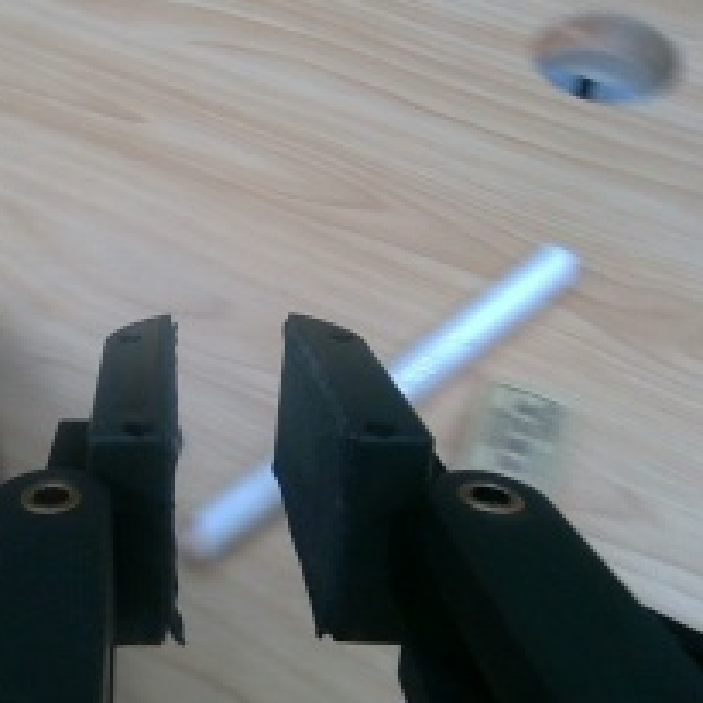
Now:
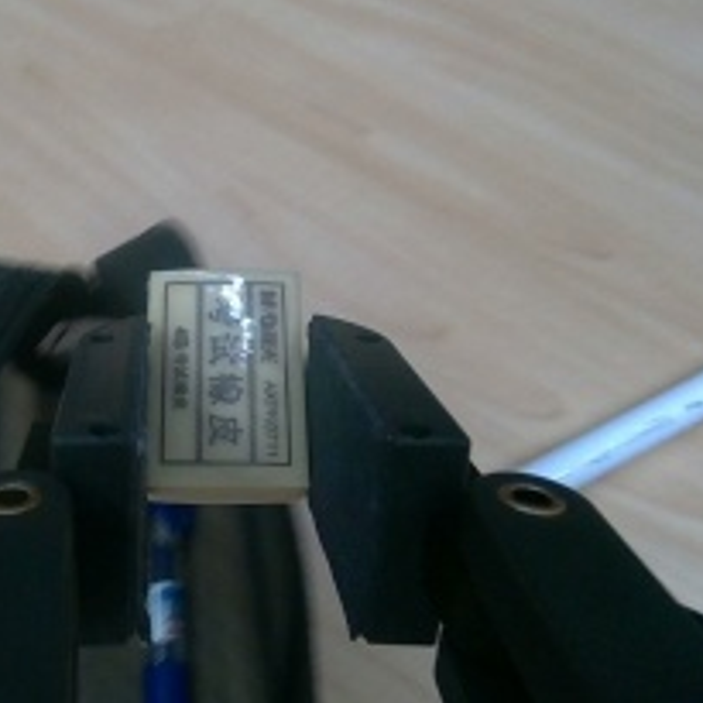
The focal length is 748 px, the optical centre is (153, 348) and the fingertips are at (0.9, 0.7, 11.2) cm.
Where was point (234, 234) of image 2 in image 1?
[12, 244]
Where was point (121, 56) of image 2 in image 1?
out of view
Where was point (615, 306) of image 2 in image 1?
[389, 254]
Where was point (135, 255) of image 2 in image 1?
out of view
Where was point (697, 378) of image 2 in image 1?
[468, 313]
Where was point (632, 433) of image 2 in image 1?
[413, 378]
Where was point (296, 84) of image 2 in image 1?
[69, 83]
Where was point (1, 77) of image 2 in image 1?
out of view
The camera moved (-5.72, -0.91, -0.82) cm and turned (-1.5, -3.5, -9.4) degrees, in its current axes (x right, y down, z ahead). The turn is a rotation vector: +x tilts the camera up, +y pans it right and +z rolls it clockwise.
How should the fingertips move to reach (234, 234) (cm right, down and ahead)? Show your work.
Same point in image 1: (12, 244)
Lens distortion: small
Corrected for the turn = (12, 244) rotated by (1.5, 3.5, 9.4) degrees = (78, 207)
Shift in x = 78 − 234 = -156 px
Pixels from centre = 78 − 153 = -75 px
Depth = (focal length × move right − pixels from centre × move ahead) ÷ shift = (748 × (-5.72) − (-75) × (-0.82)) ÷ (-156) = (-4278.56 − 61.5) ÷ (-156) = -4340.06 ÷ (-156) = 27.8 cm
Right of the camera = (x − centre x) × depth ÷ focal length = (234 − 153) × 27.8 ÷ 748 = 3.0 cm
Down from the camera = (y − centre y) × depth ÷ focal length = (234 − 348) × 27.8 ÷ 748 = -4.2 cm
Offset = (right, down, depth) − fingertips = (3.0, -4.2, 27.8) − (0.9, 0.7, 11.2) = (2.1, -4.9, 16.6) cm
If I closed now, would that point be between the fingertips? no
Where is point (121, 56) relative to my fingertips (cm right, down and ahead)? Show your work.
Same point in image 1: out of view, so can't triangulate
Depth ≈ 33.3 cm
Right of the camera = (x − centre x) × depth ÷ focal length = (121 − 153) × 33.3 ÷ 748 = -1.4 cm
Down from the camera = (y − centre y) × depth ÷ focal length = (56 − 348) × 33.3 ÷ 748 = -13.0 cm
Offset = (right, down, depth) − fingertips = (-1.4, -13.0, 33.3) − (0.9, 0.7, 11.2) = (-2.3, -13.7, 22.1) cm
If I closed now, would that point be between the fingertips? no
